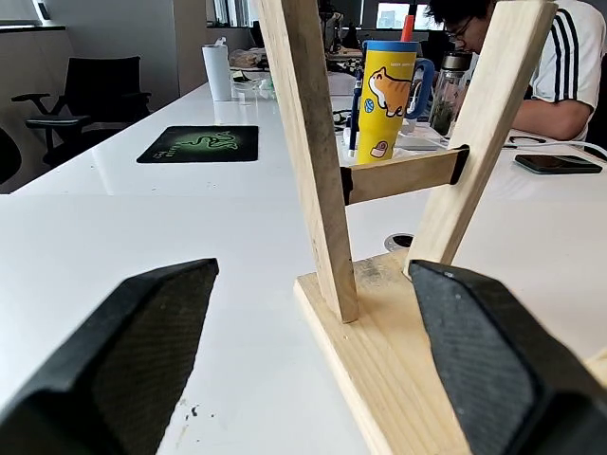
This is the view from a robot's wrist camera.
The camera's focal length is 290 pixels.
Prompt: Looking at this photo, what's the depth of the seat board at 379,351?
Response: Close to 8.7 inches.

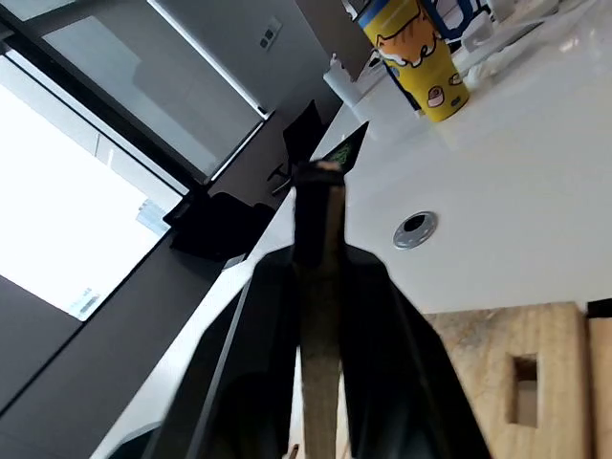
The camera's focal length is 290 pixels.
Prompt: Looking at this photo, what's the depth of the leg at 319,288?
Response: Close to 3.1 inches.

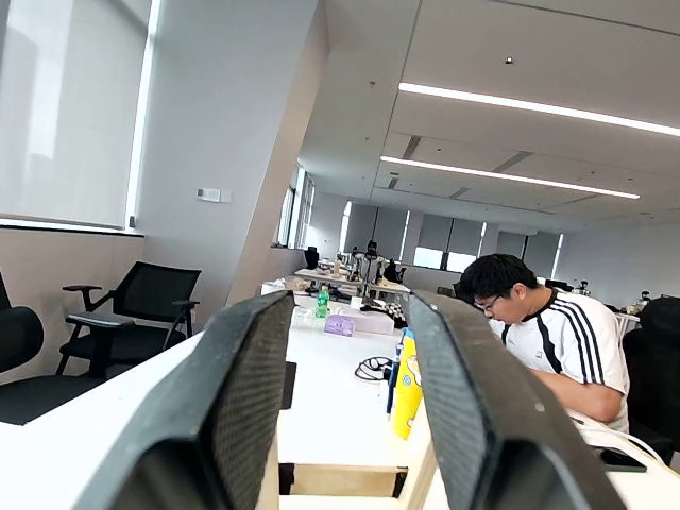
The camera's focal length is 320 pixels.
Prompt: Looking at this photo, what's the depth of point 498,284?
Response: Close to 45.1 inches.

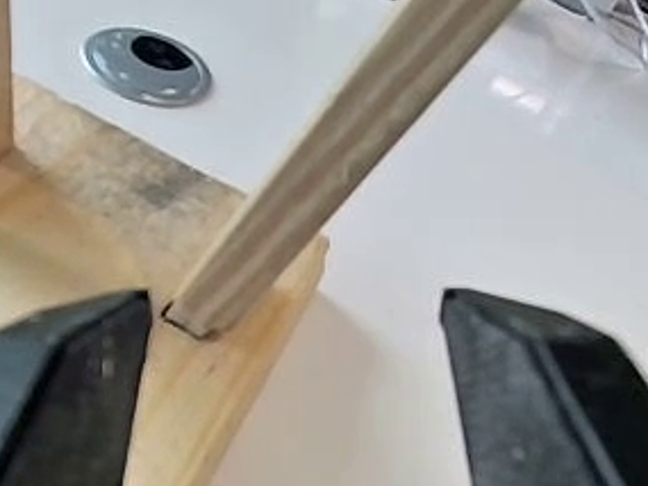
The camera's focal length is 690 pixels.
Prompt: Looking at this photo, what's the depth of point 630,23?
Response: Close to 25.1 inches.

